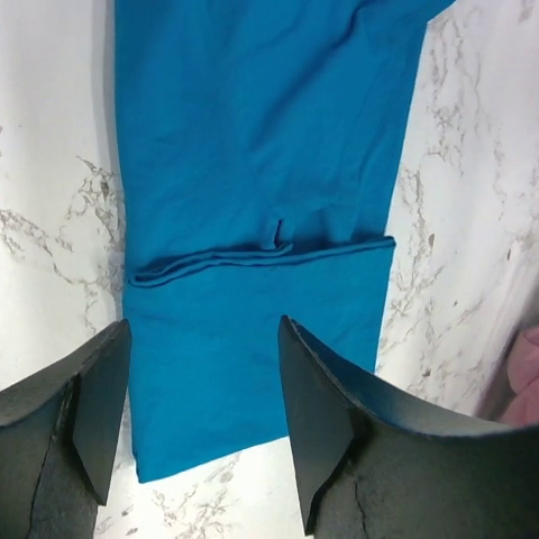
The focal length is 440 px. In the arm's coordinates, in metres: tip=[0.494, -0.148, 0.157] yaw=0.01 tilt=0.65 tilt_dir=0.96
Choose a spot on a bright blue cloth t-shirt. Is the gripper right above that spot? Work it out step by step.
Bright blue cloth t-shirt: at (262, 109)
Where the gripper would land: (111, 228)
Error right in the picture ≈ 0.097 m
Error up in the picture ≈ 0.068 m
Picture right, in the arm's axes = (cos(yaw), sin(yaw)) = (cos(0.01), sin(0.01)) = (1.000, 0.010)
Picture up, in the arm's axes = (-sin(yaw), cos(yaw)) = (-0.010, 1.000)
Move = error right * picture right + error up * picture up = 0.097 * (1.000, 0.010) + 0.068 * (-0.010, 1.000) = (0.096, 0.069) m
Target = tip + move = (0.494, -0.148) + (0.096, 0.069) = (0.590, -0.079) m
Distance to move = sqrt(0.096^2 + 0.069^2) = 0.118 m
Lined up (within 0.02 m)? 0.118 >= 0.02, so no
